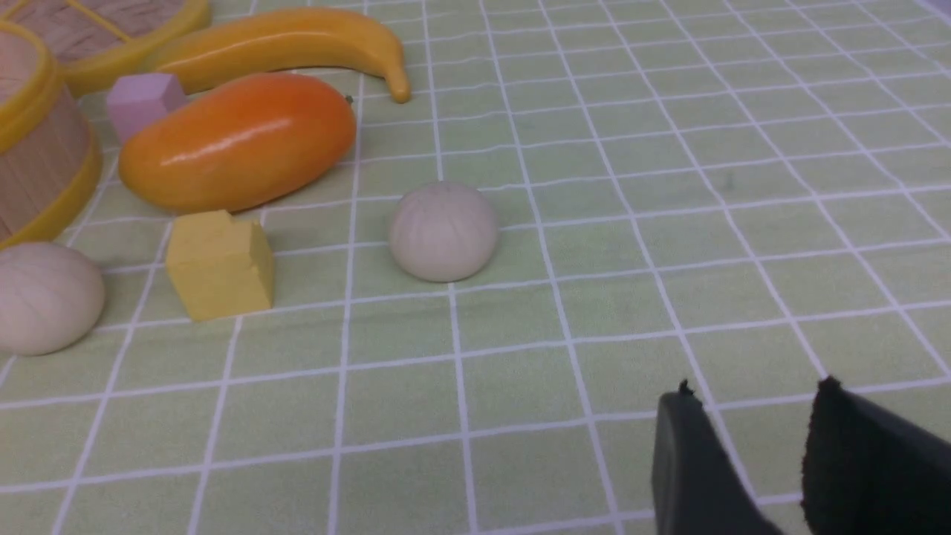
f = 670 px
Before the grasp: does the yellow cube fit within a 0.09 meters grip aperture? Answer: yes
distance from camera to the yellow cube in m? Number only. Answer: 0.290
